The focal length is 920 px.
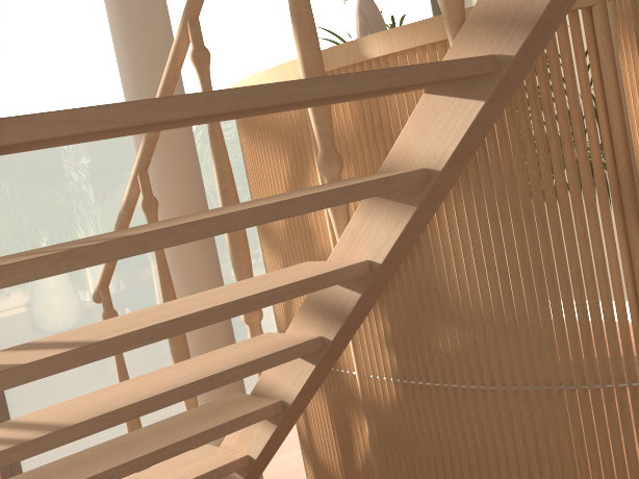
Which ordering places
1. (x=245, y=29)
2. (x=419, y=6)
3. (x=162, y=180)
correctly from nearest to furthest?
1. (x=162, y=180)
2. (x=245, y=29)
3. (x=419, y=6)

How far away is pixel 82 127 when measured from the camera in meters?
1.07

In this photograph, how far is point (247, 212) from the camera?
1.45 metres

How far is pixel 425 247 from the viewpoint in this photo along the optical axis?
199 centimetres

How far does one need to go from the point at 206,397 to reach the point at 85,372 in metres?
1.78

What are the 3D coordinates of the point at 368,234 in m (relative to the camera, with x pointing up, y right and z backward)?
(0.01, 0.10, -1.86)

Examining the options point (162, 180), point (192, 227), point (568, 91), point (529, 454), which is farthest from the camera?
point (162, 180)

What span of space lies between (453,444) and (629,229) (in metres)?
0.64

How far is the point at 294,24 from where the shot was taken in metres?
1.91

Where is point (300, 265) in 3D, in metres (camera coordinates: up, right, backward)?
(-0.06, -0.04, -2.00)

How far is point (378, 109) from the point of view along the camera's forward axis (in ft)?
6.59

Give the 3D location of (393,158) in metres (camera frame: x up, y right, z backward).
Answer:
(0.15, 0.14, -1.75)

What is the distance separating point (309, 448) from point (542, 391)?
0.97 meters

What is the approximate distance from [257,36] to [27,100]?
1452 millimetres

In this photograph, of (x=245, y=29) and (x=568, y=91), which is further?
(x=245, y=29)

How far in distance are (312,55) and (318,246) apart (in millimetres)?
562

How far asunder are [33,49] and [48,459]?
2023 millimetres

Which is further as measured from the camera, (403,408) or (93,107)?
(403,408)

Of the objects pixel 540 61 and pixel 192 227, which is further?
pixel 540 61

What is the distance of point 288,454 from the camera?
4466 millimetres

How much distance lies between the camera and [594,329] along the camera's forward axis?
1793 mm

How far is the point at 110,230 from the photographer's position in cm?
484

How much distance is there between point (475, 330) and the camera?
1.95 meters
